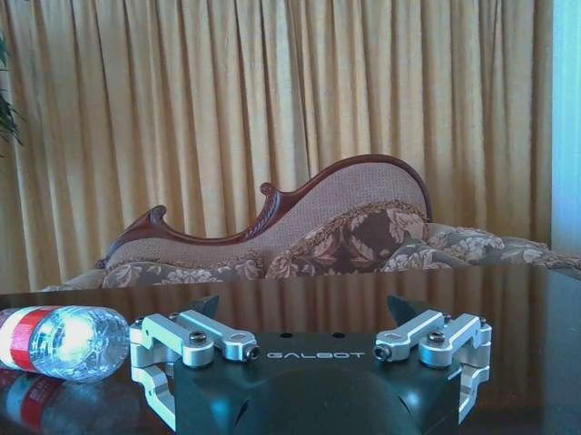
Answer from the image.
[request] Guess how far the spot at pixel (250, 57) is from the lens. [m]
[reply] approx. 2.174 meters
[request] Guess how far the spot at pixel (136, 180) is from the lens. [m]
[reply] approx. 2.282 meters
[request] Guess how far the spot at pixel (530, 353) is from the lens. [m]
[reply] approx. 0.344 meters
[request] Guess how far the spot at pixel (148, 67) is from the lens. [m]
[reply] approx. 2.197 meters
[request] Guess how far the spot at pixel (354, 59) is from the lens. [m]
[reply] approx. 2.207 meters
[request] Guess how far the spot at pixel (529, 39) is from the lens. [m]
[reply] approx. 2.166 meters
